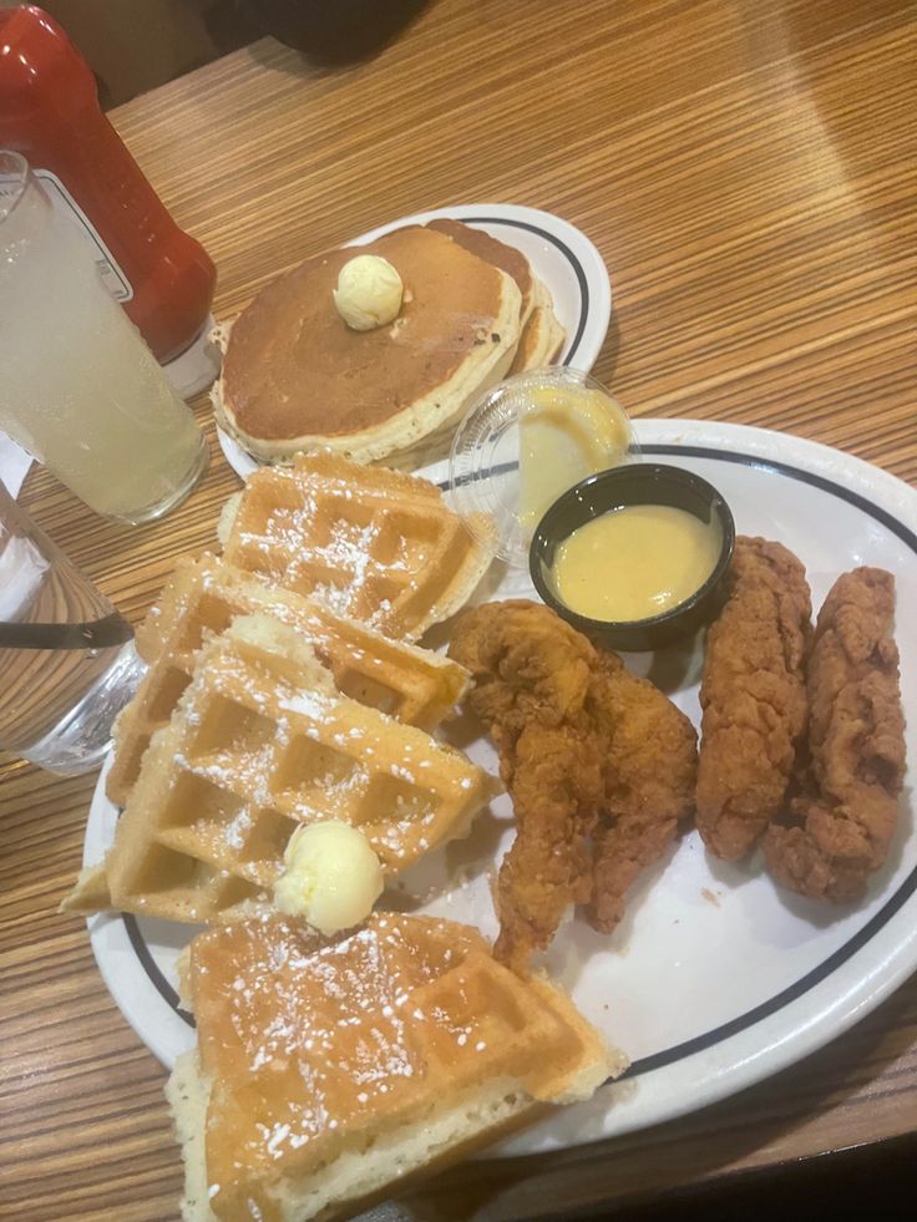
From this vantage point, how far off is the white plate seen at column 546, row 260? 61.9 cm
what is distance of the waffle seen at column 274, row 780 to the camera 46.5 cm
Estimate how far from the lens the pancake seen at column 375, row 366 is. 58.8 cm
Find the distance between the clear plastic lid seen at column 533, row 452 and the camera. 54.4 cm
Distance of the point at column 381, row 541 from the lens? 52.4 cm
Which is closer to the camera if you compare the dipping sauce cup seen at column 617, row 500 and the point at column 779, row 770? The point at column 779, row 770
